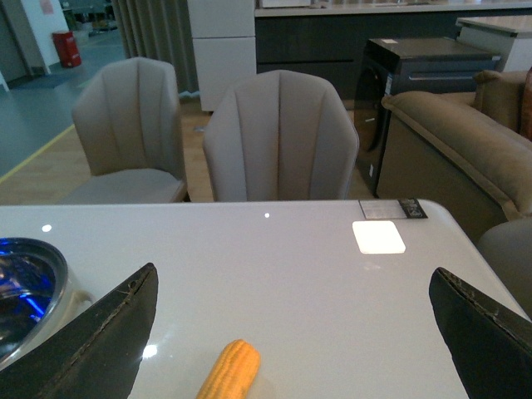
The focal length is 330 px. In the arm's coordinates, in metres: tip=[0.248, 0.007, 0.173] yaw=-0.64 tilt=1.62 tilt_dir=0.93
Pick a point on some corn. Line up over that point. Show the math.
Corn: at (229, 369)
Where the gripper would land: below the image
Error right in the image ≈ -0.059 m
Error up in the image ≈ 0.167 m
Image right, in the arm's axes = (cos(yaw), sin(yaw)) = (cos(-0.64), sin(-0.64)) = (0.802, -0.597)
Image up, in the arm's axes = (-sin(yaw), cos(yaw)) = (0.597, 0.802)
Move = error right × image right + error up × image up = -0.059 × (0.802, -0.597) + 0.167 × (0.597, 0.802) = (0.052, 0.169) m
Target = tip + move = (0.248, 0.007) + (0.052, 0.169) = (0.300, 0.176) m
Distance to move = √(0.052² + 0.169²) = 0.177 m
Lined up before the move (within 0.02 m)? 0.177 ≥ 0.02, so no
